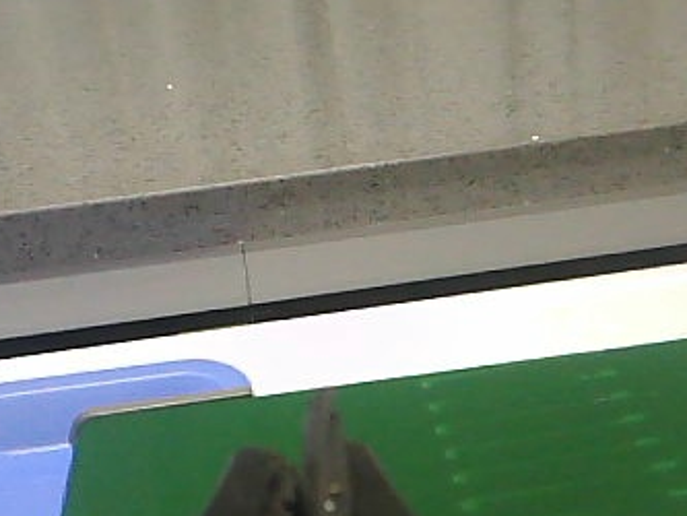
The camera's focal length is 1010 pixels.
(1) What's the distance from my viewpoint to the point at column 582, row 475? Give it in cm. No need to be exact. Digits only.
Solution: 37
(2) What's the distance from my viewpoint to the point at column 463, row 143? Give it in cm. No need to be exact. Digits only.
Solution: 60
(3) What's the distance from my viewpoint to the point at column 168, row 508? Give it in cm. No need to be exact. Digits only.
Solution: 38
